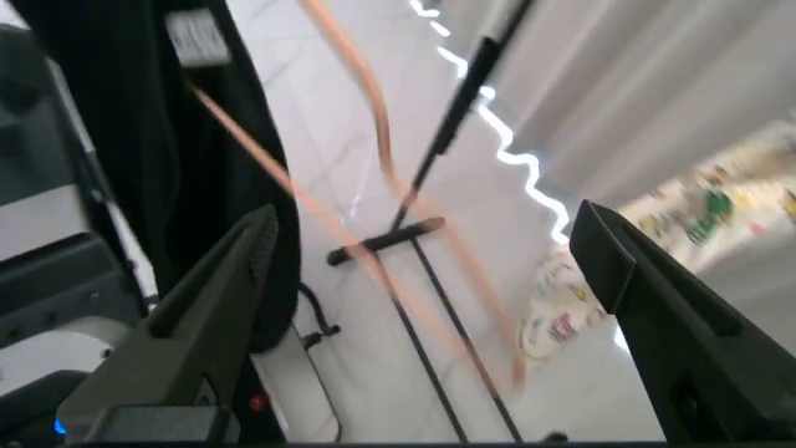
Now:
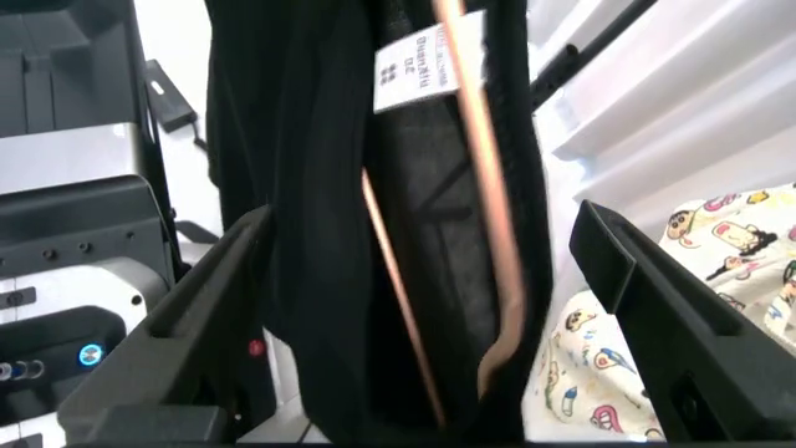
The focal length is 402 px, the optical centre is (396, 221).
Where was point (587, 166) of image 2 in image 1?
[541, 151]
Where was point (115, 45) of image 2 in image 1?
[44, 117]
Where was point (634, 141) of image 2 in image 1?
[576, 117]
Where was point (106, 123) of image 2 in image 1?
[49, 189]
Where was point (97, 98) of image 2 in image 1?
[35, 169]
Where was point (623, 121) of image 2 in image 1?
[561, 102]
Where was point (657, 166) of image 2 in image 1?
[602, 134]
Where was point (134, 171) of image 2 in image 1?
[85, 228]
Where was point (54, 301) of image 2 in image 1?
[22, 375]
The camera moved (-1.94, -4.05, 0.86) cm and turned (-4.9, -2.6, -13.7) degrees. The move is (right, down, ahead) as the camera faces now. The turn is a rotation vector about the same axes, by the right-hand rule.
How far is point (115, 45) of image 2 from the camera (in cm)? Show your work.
In image 1: (44, 117)
Lens distortion: small
Corrected for the turn = (44, 117) rotated by (4.9, 2.6, 13.7) degrees = (102, 5)
Disparity in y = 5 - 45 = -40 px
Pixels from centre = 5 - 221 = -216 px
Depth = (focal length * move down - pixels from centre * move ahead) / disparity = (402 * (-4.05) - (-216) * 0.86) / (-40) = (-1628.1 - (-185.76)) / (-40) = -1442.34 / (-40) = 36.1 cm
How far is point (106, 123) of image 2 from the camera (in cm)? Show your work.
In image 1: (49, 189)
Lens distortion: small
Corrected for the turn = (49, 189) rotated by (4.9, 2.6, 13.7) degrees = (94, 78)
Disparity in y = 78 - 123 = -45 px
Pixels from centre = 78 - 221 = -143 px
Depth = (focal length * move down - pixels from centre * move ahead) / disparity = (402 * (-4.05) - (-143) * 0.86) / (-45) = (-1628.1 - (-122.98)) / (-45) = -1505.12 / (-45) = 33.4 cm
